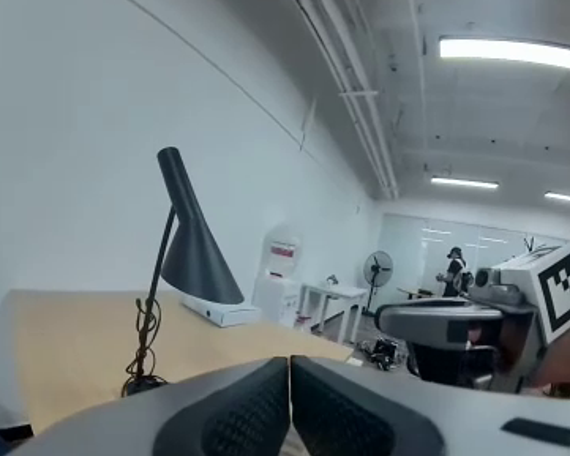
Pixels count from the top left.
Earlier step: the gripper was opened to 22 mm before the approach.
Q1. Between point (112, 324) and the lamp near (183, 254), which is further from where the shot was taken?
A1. point (112, 324)

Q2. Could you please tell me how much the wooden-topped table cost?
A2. Sorry, the photo can't show that.

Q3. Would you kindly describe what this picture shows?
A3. A gripper's dark fingers point toward a room with a black desk lamp on a light wooden tabletop, a water dispenser, a white table, a standing fan and a person in the background.

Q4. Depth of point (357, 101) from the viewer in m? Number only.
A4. 2.35

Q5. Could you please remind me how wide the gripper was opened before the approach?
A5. It was opened to 22 mm.

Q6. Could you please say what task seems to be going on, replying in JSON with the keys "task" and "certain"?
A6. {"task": "unclear; the gripper is facing a table and its fingers appear to hold nothing", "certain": false}

